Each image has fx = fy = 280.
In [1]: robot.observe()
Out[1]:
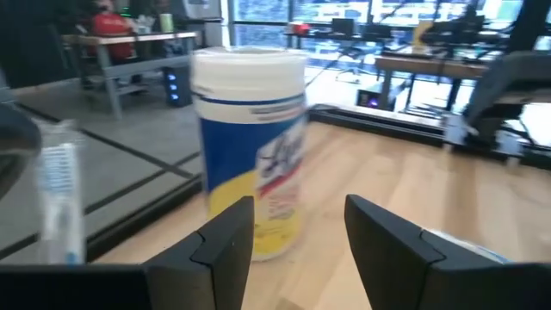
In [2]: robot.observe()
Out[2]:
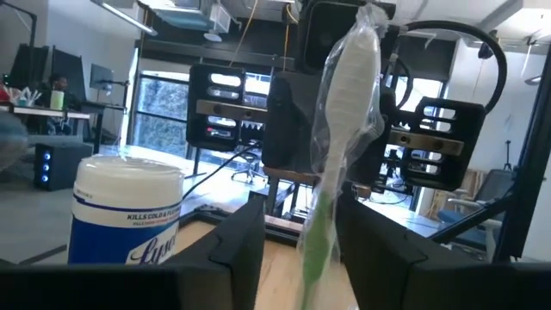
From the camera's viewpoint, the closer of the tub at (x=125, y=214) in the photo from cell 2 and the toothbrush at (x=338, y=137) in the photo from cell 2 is the toothbrush.
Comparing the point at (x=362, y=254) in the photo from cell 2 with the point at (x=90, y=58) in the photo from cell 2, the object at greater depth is the point at (x=90, y=58) in the photo from cell 2.
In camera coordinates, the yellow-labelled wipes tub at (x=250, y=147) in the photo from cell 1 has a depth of 0.24m.
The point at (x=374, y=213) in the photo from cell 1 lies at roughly 0.09m from the camera.
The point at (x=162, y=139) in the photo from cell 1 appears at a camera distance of 2.77m.
